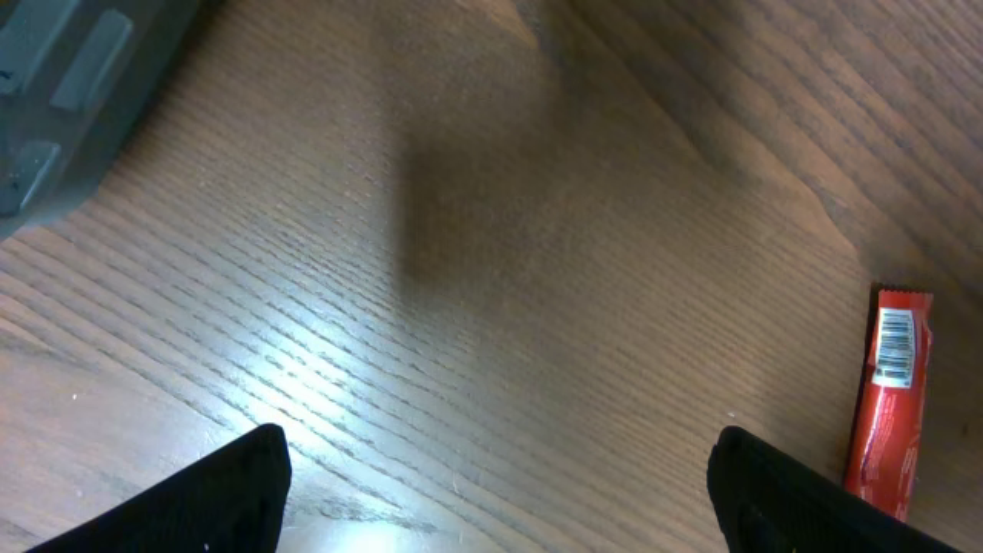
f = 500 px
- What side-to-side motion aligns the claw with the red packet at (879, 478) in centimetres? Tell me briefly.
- Just about 16.9 cm right.
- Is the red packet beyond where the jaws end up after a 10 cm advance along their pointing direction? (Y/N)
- N.
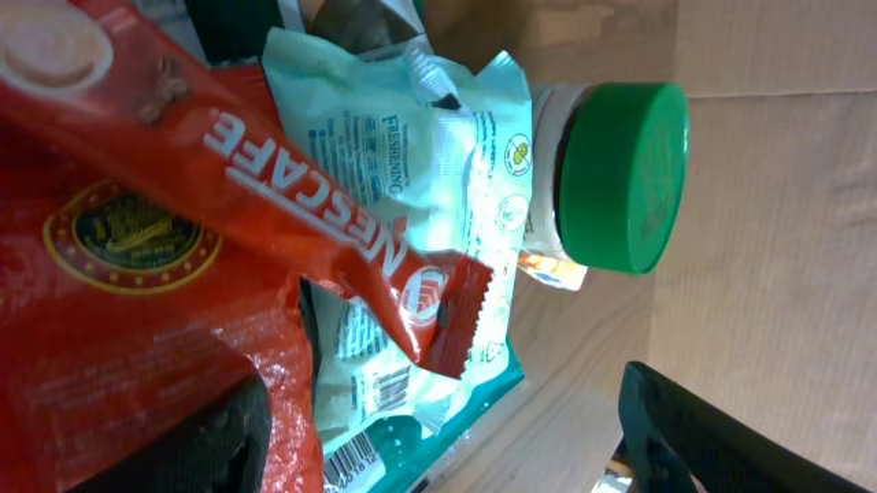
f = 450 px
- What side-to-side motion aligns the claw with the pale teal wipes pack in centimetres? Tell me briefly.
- Just about 0.6 cm left.
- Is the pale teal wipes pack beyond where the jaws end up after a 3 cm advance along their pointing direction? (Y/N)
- Y.
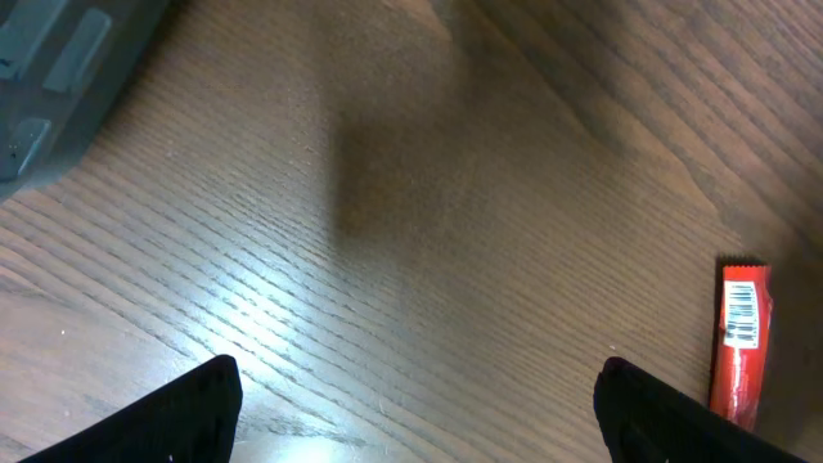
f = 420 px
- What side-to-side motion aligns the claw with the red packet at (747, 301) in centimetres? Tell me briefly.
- Just about 17.3 cm right.
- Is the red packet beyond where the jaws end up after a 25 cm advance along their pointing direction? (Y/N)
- N.
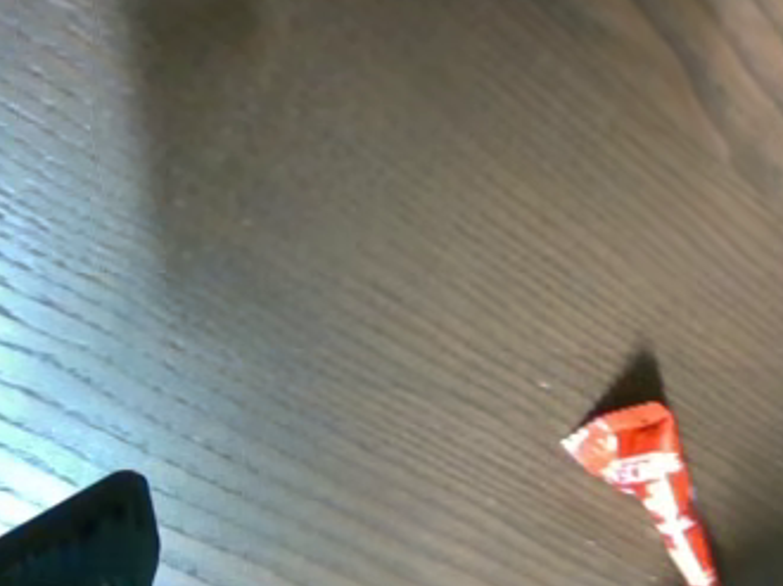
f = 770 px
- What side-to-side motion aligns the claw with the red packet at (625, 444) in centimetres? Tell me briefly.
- Just about 4.6 cm right.
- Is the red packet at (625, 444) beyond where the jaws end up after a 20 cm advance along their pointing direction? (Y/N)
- N.
